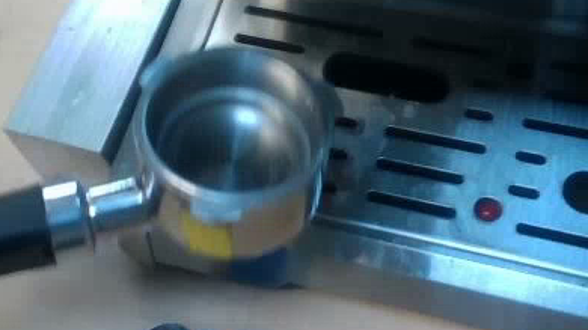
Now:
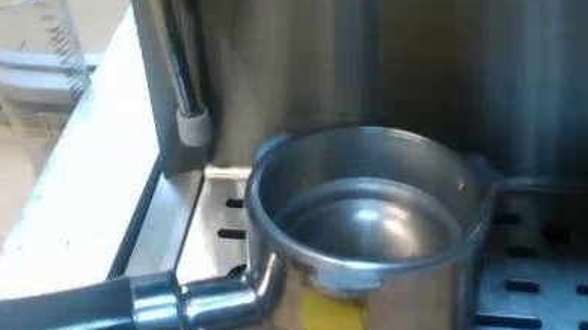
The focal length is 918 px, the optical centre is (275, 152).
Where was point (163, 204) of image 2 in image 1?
[193, 0]
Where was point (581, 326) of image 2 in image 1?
[517, 154]
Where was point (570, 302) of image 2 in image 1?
[514, 133]
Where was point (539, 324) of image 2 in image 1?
[483, 149]
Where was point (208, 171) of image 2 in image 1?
out of view
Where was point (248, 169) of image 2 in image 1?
out of view
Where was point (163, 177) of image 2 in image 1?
out of view
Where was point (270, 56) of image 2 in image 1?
out of view
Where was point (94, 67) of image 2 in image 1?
out of view
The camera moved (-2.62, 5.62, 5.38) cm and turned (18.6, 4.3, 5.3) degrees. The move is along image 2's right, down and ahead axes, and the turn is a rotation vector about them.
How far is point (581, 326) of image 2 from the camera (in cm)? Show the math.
In image 1: (517, 154)
Lens distortion: small
Corrected for the turn = (517, 154) rotated by (-18.6, -4.3, -5.3) degrees = (468, 439)
Disparity in x = 468 - 581 = -113 px
Pixels from centre = 468 - 275 = 193 px
Depth = (focal length * move right - pixels from centre * move ahead) / disparity = (918 * (-2.62) - 193 * 5.38) / (-113) = (-2405.16 - 1038.34) / (-113) = -3443.5 / (-113) = 30.5 cm
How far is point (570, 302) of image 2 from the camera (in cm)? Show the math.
In image 1: (514, 133)
Lens distortion: small
Corrected for the turn = (514, 133) rotated by (-18.6, -4.3, -5.3) degrees = (461, 417)
Disparity in y = 417 - 302 = 115 px
Pixels from centre = 417 - 152 = 265 px
Depth = (focal length * move down - pixels from centre * move ahead) / disparity = (918 * 5.62 - 265 * 5.38) / 115 = (5159.16 - 1425.7) / 115 = 3733.46 / 115 = 32.5 cm
